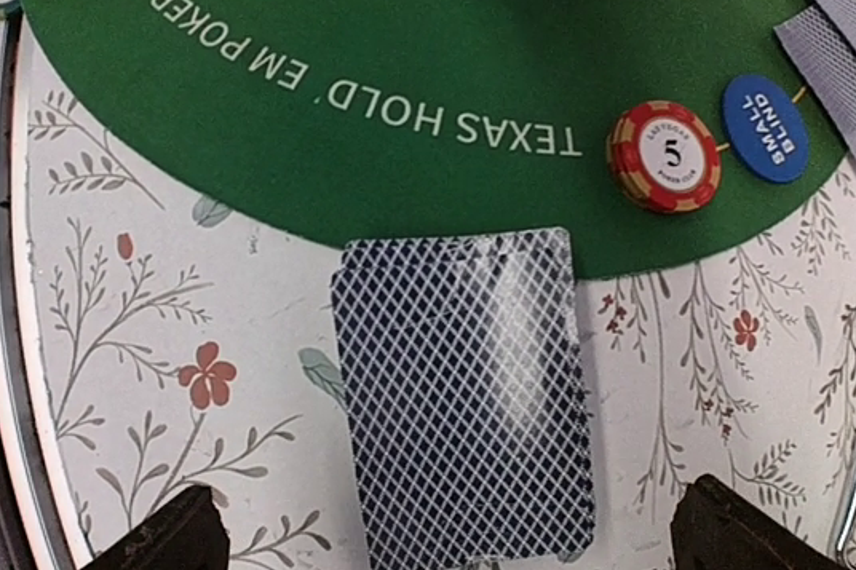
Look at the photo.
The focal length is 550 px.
If a spotlight sweeping sideways lit the blue small blind button near (x=765, y=128) first and then the face-down deck near (x=465, y=404), which way was it moving, left or right?
left
Which horizontal direction in the image must a gripper holding the blue small blind button near (x=765, y=128) go to deliver it to the face-down deck near (x=465, y=404), left or right?
left
